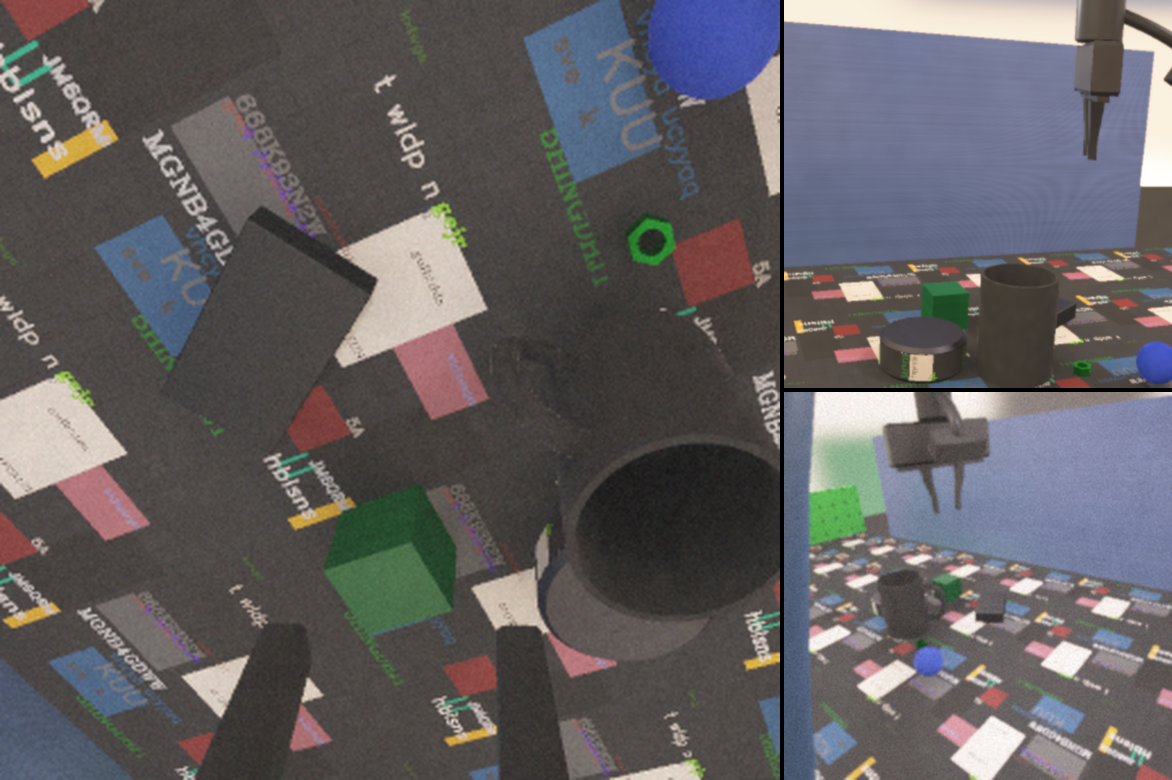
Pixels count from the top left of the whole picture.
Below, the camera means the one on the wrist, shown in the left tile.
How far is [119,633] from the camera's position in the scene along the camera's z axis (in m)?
0.41

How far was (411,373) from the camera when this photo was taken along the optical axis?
0.31 meters

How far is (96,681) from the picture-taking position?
0.43 meters

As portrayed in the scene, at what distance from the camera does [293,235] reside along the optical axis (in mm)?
283

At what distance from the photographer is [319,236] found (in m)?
0.29

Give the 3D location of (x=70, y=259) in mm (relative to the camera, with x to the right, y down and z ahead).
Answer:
(-125, -51, 311)

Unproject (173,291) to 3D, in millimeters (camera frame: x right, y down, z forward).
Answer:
(-86, -39, 311)

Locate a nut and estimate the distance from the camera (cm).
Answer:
(658, 248), 27.0 cm

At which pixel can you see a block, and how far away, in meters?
(393, 560), 0.309 meters

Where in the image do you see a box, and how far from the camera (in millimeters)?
(268,330), 290 millimeters

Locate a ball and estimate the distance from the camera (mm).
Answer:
(715, 26), 204 mm

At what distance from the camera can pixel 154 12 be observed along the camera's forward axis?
0.26 metres

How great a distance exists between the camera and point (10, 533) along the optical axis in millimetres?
386

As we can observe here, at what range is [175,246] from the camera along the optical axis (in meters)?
0.30
